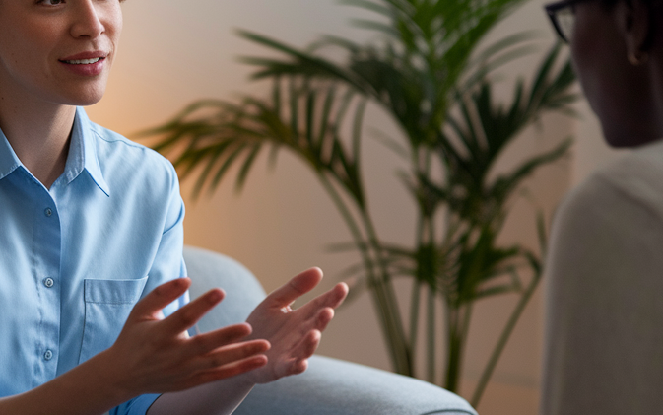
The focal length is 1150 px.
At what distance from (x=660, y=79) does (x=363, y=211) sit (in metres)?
2.00

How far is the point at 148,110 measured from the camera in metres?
3.00

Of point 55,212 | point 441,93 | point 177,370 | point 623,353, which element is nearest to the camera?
point 623,353

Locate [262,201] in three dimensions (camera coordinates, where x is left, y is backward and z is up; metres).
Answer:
(0.19, -3.21, 0.02)

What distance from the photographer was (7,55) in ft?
4.58

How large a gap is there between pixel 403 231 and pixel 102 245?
202 centimetres

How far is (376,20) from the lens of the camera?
3.33 metres

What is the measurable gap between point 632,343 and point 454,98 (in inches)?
80.0

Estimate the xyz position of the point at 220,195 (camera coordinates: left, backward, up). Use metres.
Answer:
(0.30, -3.14, 0.03)

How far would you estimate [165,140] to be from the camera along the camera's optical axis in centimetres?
288

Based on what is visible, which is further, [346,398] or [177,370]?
[346,398]

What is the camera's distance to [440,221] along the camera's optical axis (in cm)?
351

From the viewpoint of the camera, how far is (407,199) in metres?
3.40

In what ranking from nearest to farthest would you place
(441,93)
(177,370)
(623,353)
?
(623,353) < (177,370) < (441,93)

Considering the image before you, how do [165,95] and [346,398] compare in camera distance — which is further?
[165,95]

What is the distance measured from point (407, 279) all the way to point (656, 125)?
2.53m

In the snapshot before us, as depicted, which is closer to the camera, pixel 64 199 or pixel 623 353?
pixel 623 353

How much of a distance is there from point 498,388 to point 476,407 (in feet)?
0.28

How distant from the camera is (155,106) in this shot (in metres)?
3.01

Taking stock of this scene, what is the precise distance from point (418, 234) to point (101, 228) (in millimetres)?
1809

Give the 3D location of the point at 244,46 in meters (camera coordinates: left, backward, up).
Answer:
(0.24, -3.13, 0.44)

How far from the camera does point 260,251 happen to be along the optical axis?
3.22 m

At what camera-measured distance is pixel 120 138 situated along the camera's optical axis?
1.60m
